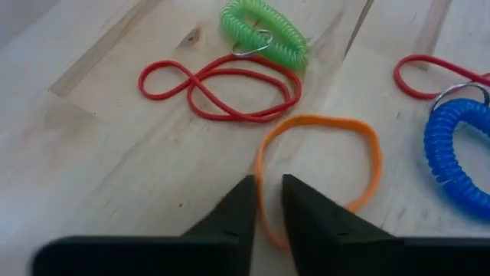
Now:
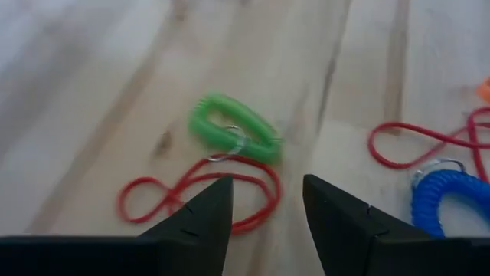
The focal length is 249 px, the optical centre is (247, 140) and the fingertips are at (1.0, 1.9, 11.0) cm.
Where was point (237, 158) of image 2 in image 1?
[262, 60]
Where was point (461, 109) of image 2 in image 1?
out of view
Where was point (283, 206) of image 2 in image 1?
[300, 107]
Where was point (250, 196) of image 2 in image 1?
[269, 94]
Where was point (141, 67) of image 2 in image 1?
out of view
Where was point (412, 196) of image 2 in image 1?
[427, 123]
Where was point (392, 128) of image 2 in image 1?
[422, 62]
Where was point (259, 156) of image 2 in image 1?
[284, 62]
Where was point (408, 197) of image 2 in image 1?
[423, 125]
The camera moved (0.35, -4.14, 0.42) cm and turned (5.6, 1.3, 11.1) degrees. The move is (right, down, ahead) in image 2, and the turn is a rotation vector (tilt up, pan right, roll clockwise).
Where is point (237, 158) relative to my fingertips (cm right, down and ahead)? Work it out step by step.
Match in image 1: (262, 60)
Lens distortion: small
With the camera's turn undone = (262, 60) rotated by (-5.6, -1.3, -11.1) degrees = (243, 85)
Parallax in y = 85 - 158 = -73 px
Pixels from centre = 85 - 140 = -55 px
Depth = (focal length * move down - pixels from centre * move ahead) / parallax = (249 * (-4.14) - (-55) * 0.42) / (-73) = (-1030.86 - (-23.1)) / (-73) = -1007.76 / (-73) = 13.8 cm
Right of the camera = (x - centre x) * depth / focal length = (237 - 247) * 13.8 / 249 = -0.6 cm
Down from the camera = (y - centre y) * depth / focal length = (158 - 140) * 13.8 / 249 = 1.0 cm
From the fingertips = (right, down, depth) - fingertips = (-0.6, 1.0, 13.8) - (1.0, 1.9, 11.0) = (-1.6, -0.9, 2.8) cm
Would the fingertips close on that exact spot? no
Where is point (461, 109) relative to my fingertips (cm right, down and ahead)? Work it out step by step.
Match in image 1: out of view, so can't triangulate
Estimated depth: about 14.3 cm
Right of the camera: about 12.5 cm
Down from the camera: about -1.8 cm
From the fingertips = (right, down, depth) - fingertips = (12.5, -1.8, 14.3) - (1.0, 1.9, 11.0) = (11.5, -3.7, 3.3) cm
Would the fingertips close on that exact spot? no
